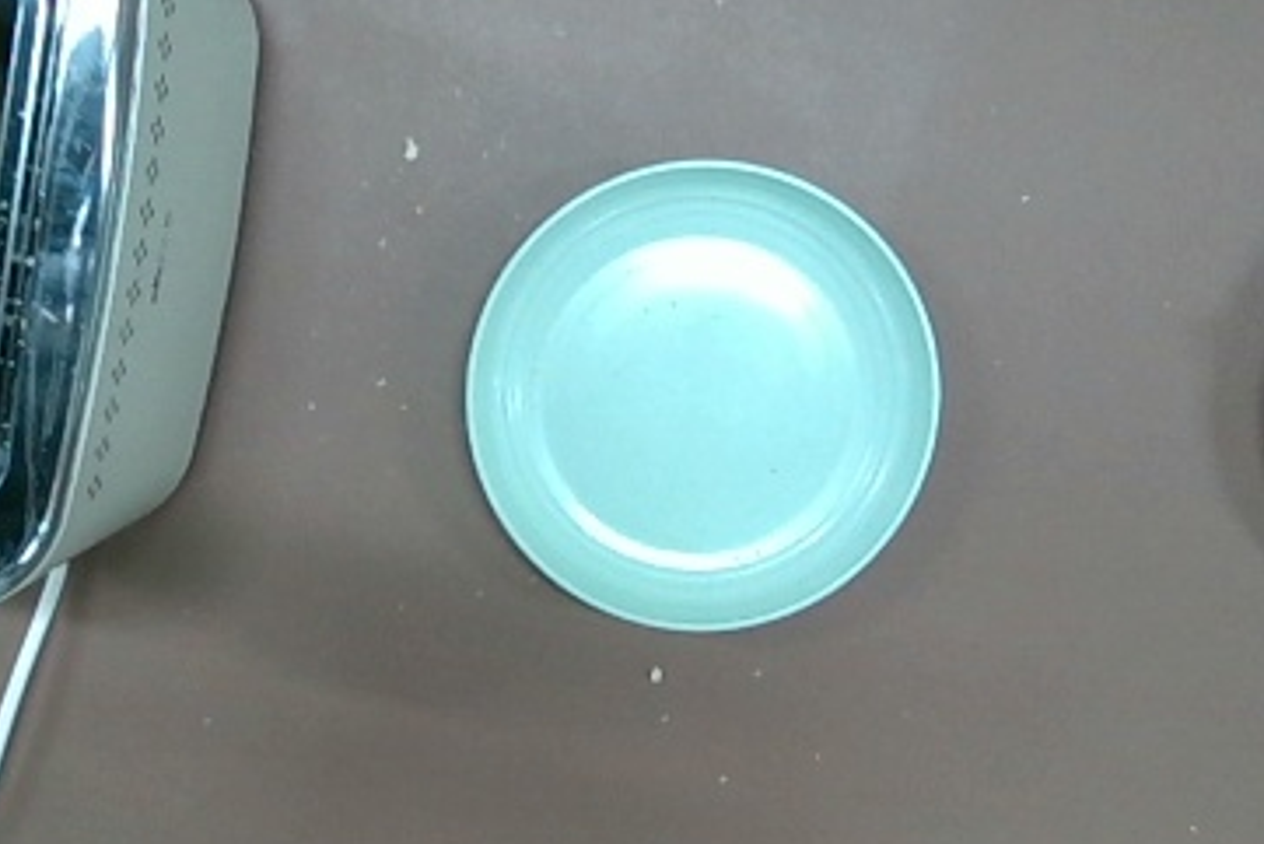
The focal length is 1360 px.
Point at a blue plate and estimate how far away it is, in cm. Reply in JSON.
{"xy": [702, 376], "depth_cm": 58.5}
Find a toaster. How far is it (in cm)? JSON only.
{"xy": [47, 50], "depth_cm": 39.6}
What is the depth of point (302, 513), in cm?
59.8
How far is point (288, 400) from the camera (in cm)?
59.2
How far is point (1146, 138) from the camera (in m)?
0.580
